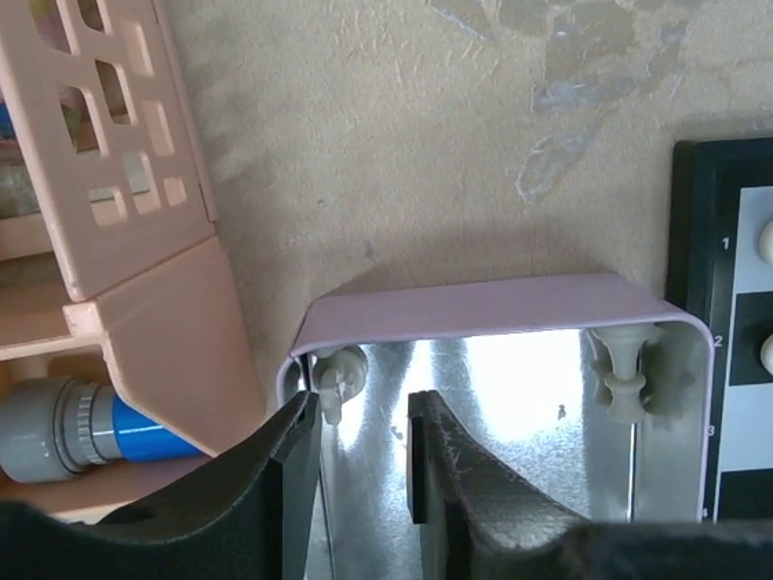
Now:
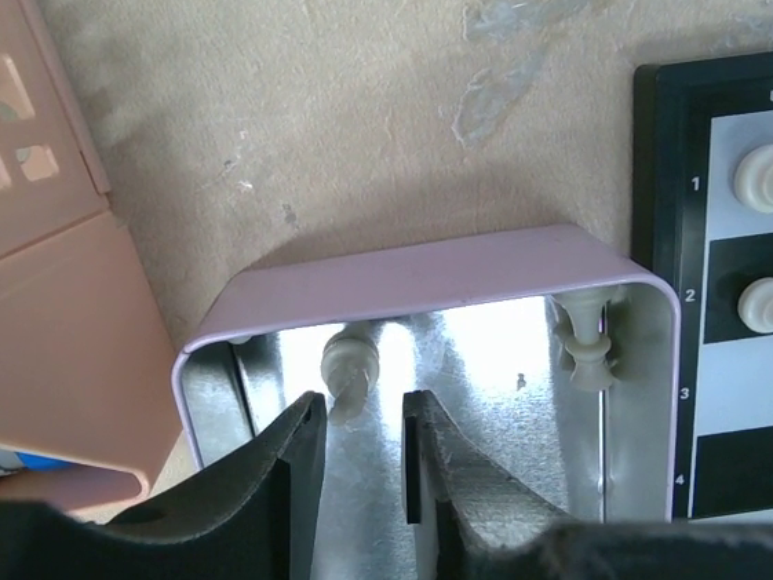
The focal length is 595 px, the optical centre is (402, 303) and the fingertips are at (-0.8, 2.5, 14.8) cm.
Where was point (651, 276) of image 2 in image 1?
[687, 315]
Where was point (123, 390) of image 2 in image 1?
[225, 391]
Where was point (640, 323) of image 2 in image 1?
[672, 362]
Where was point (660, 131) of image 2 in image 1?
[696, 197]
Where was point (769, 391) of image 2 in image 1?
out of view
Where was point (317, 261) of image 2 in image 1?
[389, 291]
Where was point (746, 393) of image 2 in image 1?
[766, 433]
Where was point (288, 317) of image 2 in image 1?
[367, 335]
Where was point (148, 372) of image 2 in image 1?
[241, 378]
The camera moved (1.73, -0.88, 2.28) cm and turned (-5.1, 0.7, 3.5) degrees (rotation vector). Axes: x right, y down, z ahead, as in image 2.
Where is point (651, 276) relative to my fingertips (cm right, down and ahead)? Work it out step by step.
Match in image 1: (687, 315)
Lens distortion: small
Without the rotation = (687, 315) rotated by (5.1, -0.7, -3.5) degrees = (678, 245)
Shift in y = 245 − 276 = -31 px
Pixels from centre = 245 − 303 = -58 px
Depth = (focal length × move down − pixels from centre × move ahead) ÷ shift = (595 × (-0.88) − (-58) × 2.28) ÷ (-31) = (-523.6 − (-132.24)) ÷ (-31) = -391.36 ÷ (-31) = 12.6 cm
Right of the camera = (x − centre x) × depth ÷ focal length = (651 − 402) × 12.6 ÷ 595 = 5.3 cm
Down from the camera = (y − centre y) × depth ÷ focal length = (276 − 303) × 12.6 ÷ 595 = -0.6 cm
From the fingertips = (right, down, depth) − fingertips = (5.3, -0.6, 12.6) − (-0.8, 2.5, 14.8) = (6.1, -3.1, -2.2) cm
If I closed now, would that point be between the fingertips? no
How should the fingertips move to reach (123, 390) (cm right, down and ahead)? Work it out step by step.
Match in image 1: (225, 391)
Lens distortion: small
Without the rotation = (225, 391) rotated by (5.1, -0.7, -3.5) degrees = (223, 348)
Shift in x = 223 − 123 = 100 px
Pixels from centre = 223 − 402 = -179 px
Depth = (focal length × move right − pixels from centre × move ahead) ÷ shift = (595 × 1.73 − (-179) × 2.28) ÷ 100 = (1029.35 − (-408.12)) ÷ 100 = 1437.47 ÷ 100 = 14.4 cm
Right of the camera = (x − centre x) × depth ÷ focal length = (123 − 402) × 14.4 ÷ 595 = -6.8 cm
Down from the camera = (y − centre y) × depth ÷ focal length = (390 − 303) × 14.4 ÷ 595 = 2.1 cm
From the fingertips = (right, down, depth) − fingertips = (-6.8, 2.1, 14.4) − (-0.8, 2.5, 14.8) = (-6.0, -0.4, -0.4) cm
If I closed now, would that point be between the fingertips? no
